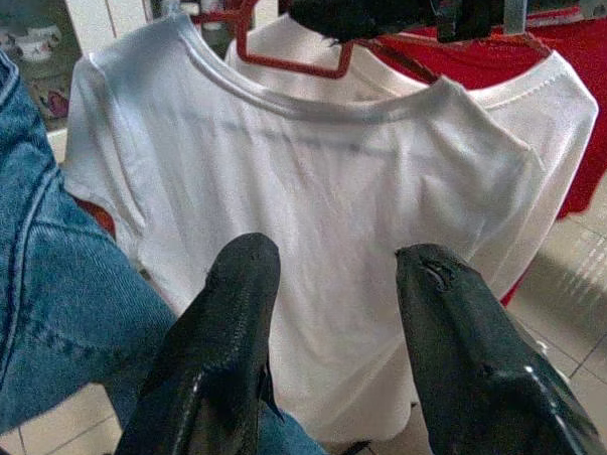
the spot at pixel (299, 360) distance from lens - 482 mm.
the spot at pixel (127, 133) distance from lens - 350 mm.
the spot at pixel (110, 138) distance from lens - 355 mm.
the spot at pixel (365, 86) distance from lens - 349 mm.
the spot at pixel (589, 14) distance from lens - 202 mm.
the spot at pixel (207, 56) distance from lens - 305 mm.
